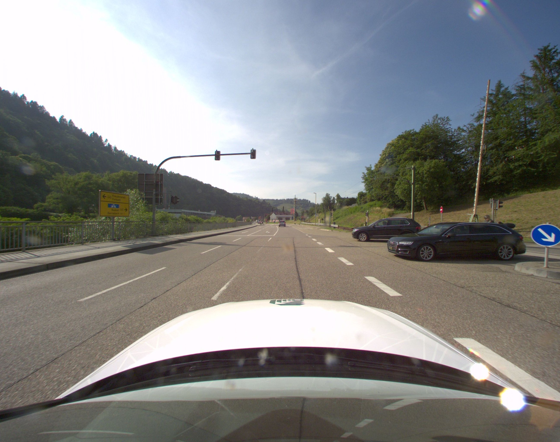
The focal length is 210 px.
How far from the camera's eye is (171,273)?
6.14m

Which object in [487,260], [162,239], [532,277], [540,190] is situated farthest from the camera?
[540,190]

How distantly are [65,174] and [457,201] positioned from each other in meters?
115

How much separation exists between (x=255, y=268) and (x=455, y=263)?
6880mm

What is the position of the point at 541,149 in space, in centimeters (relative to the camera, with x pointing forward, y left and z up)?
(3201, -3935, 1064)

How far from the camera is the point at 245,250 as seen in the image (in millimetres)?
10841

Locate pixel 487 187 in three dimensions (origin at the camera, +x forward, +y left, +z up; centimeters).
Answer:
(3548, -3454, 541)

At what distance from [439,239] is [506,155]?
39769 mm

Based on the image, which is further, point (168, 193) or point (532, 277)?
point (168, 193)

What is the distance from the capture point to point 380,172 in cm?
4798

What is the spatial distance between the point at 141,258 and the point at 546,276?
1311 centimetres

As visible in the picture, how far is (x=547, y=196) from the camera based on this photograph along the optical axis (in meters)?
24.4

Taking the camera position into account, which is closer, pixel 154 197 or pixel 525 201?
pixel 154 197

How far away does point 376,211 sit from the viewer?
47.0m

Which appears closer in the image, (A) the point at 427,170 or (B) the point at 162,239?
(B) the point at 162,239

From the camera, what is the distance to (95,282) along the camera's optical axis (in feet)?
17.4

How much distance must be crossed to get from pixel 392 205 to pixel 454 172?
14.0m

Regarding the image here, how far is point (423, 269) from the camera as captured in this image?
21.2 feet

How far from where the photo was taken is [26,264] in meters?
6.43

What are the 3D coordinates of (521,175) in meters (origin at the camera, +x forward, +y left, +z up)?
(30.82, -34.99, 6.46)

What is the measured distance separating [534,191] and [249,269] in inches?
1717

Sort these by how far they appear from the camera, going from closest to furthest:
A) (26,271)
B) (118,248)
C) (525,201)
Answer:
(26,271) < (118,248) < (525,201)

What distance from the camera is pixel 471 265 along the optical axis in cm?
675
